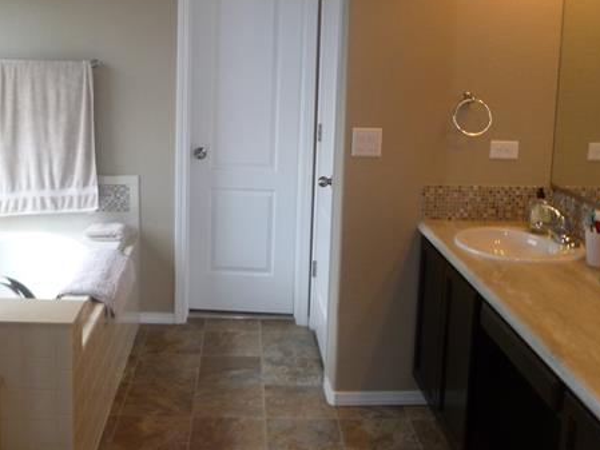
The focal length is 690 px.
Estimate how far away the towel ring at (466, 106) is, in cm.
280.7
